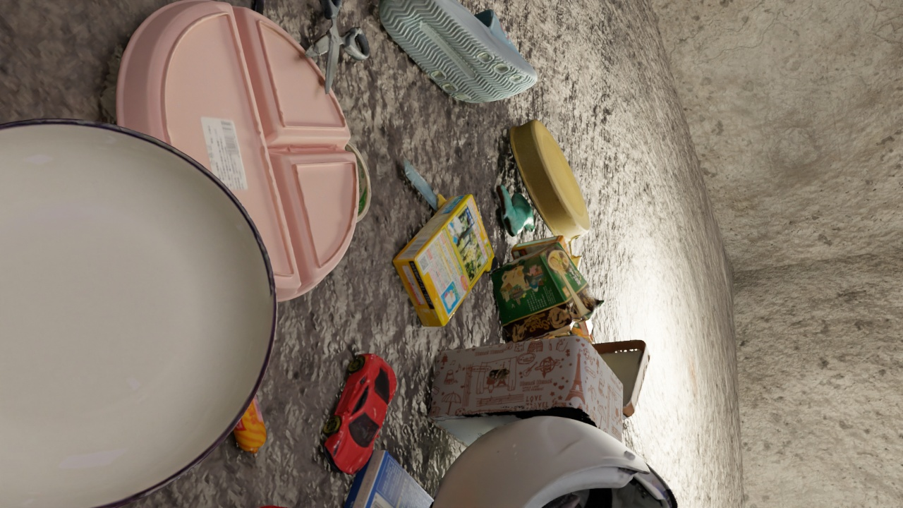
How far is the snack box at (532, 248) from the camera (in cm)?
93.0
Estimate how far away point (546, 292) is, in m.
0.81
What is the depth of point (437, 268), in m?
0.70
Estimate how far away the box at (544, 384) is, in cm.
72.9
